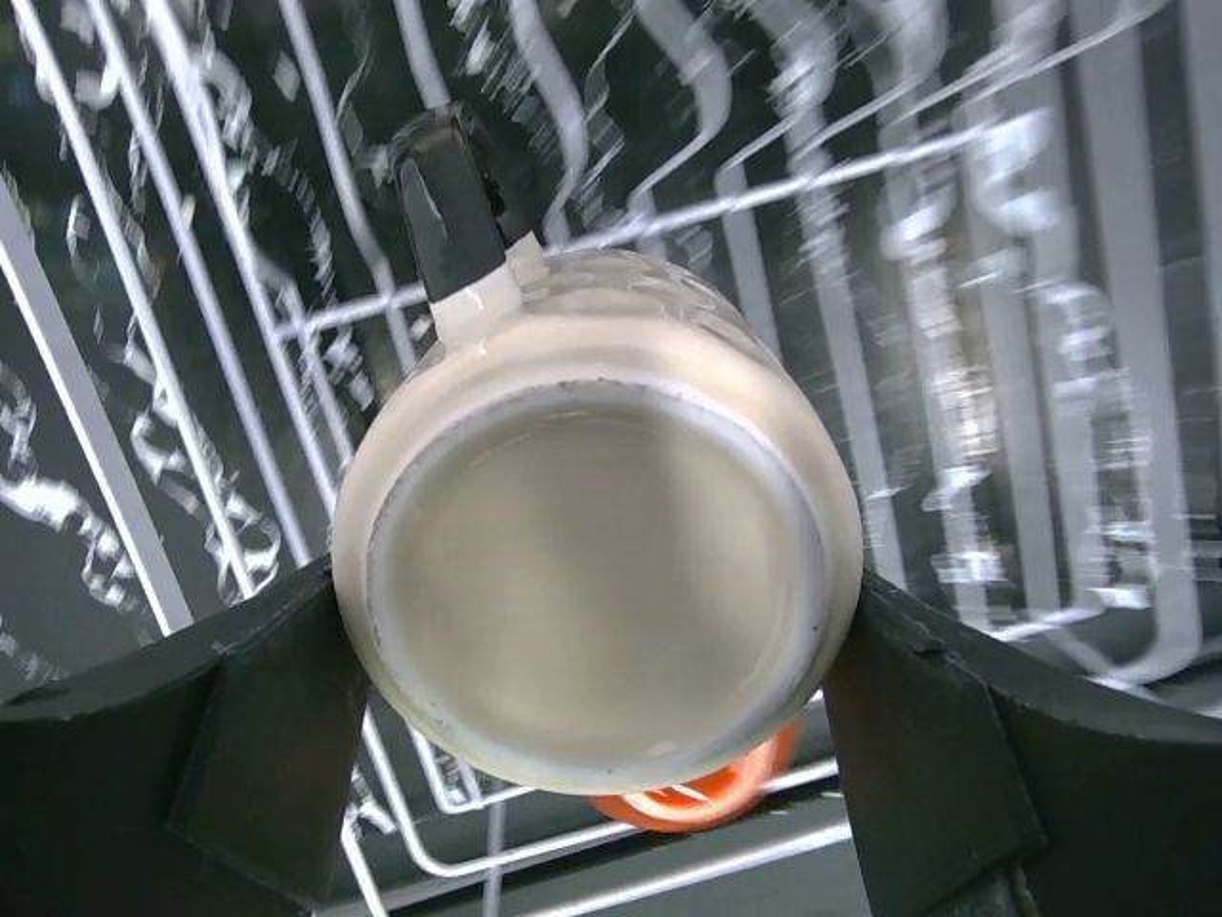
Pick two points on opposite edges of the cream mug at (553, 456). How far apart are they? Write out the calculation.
True size ≈ 7.2 cm
Opposite edges: (370, 427), (856, 505)
Size in the image = √((856 − 370)² + (505 − 427)²) = 492 px
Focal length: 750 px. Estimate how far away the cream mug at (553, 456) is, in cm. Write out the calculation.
Depth = focal length × true size ÷ size in the image = 750 × 7.2 ÷ 492 = 11.0 cm
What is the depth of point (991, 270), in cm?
28.5
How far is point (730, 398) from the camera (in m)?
0.101
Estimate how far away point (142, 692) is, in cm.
7.2
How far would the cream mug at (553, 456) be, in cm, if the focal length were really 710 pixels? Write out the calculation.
Depth = focal length × true size ÷ size in the image = 710 × 7.2 ÷ 492 = 10.4 cm
